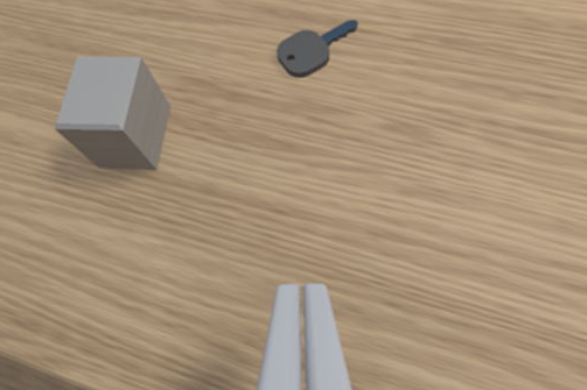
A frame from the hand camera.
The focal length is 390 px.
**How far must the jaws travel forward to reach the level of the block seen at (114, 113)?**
Around 78 millimetres

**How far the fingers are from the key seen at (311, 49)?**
Around 139 millimetres

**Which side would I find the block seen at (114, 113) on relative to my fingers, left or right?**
Left

